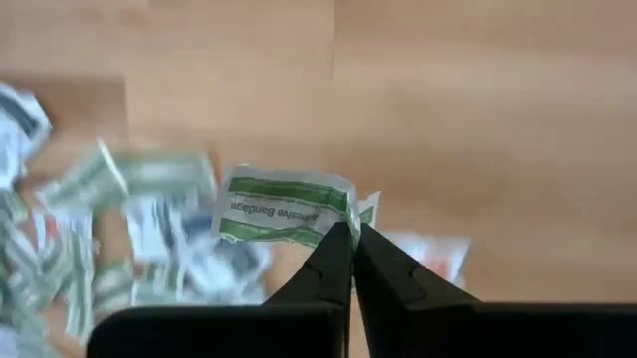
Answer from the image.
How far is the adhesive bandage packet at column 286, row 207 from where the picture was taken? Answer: about 110mm
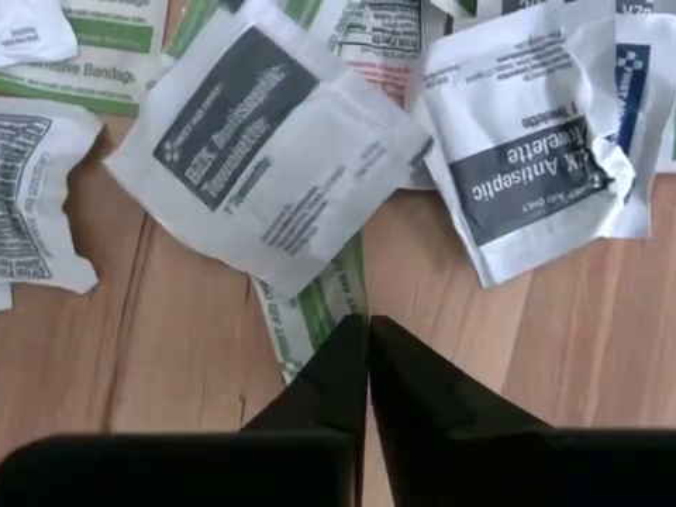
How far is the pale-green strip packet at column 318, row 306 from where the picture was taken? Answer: about 98mm
